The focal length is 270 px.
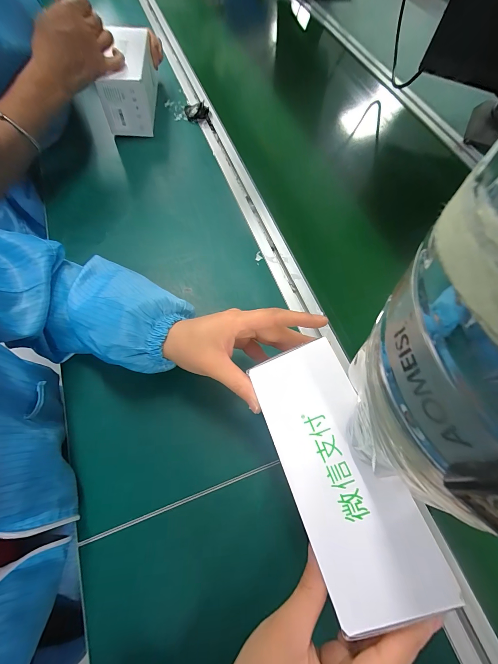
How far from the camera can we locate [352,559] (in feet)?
0.587

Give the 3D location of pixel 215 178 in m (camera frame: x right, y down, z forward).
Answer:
(-0.061, -0.274, 0.488)

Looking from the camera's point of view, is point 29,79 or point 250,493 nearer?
point 250,493

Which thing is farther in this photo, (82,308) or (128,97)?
(128,97)

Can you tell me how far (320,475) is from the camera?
0.649 ft

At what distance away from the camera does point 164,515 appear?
27.2 cm

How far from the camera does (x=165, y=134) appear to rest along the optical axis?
513 mm

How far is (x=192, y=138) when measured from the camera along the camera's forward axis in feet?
1.710

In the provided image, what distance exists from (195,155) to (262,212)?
0.183 metres

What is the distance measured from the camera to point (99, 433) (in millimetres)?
318

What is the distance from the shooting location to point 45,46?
0.378m

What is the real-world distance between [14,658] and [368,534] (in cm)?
24.7

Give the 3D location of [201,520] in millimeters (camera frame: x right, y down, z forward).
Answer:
(-48, 188, 273)

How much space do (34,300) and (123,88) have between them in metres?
0.400

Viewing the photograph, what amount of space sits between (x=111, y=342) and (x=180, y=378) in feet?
0.335

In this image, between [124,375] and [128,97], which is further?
[128,97]

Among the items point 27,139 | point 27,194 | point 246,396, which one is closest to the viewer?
point 246,396

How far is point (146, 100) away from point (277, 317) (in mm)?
475

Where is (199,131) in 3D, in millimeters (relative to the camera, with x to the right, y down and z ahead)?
(-95, -386, 528)

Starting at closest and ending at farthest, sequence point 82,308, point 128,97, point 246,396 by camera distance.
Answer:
point 246,396 < point 82,308 < point 128,97

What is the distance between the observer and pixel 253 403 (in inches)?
9.26

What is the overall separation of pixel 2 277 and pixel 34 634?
290 mm

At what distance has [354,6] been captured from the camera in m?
0.881
